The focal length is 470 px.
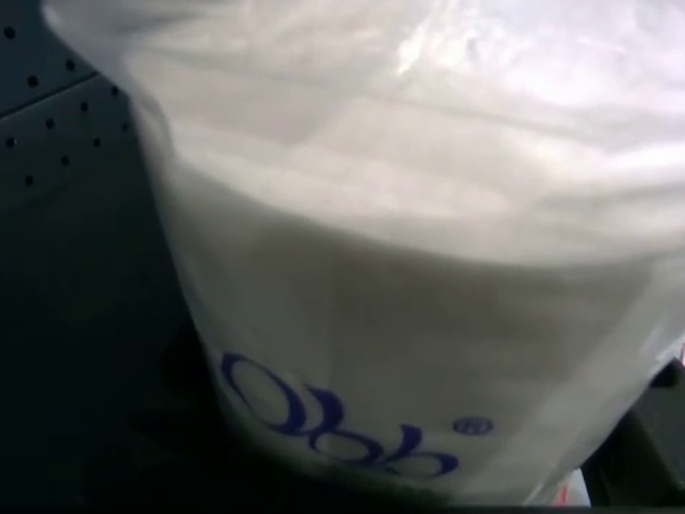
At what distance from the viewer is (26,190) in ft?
0.919

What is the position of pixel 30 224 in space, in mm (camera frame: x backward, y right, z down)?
(-272, -176, -18)

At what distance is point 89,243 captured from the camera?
26.8cm

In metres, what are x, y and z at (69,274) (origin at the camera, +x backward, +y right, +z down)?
(-0.253, -0.144, 0.010)

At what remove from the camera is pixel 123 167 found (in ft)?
1.037

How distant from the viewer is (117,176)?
310 millimetres

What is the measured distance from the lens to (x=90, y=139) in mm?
310

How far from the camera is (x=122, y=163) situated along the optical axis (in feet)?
1.047

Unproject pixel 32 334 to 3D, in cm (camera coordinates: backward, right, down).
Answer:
(-22.7, -14.6, 3.7)

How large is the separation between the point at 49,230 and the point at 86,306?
0.061 meters

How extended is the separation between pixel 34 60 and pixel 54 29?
21 mm

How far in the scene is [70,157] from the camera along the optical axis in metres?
0.300

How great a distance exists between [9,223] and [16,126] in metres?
0.054

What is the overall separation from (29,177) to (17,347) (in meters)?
0.114

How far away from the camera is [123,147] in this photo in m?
0.331

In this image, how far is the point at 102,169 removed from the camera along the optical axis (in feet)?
1.026
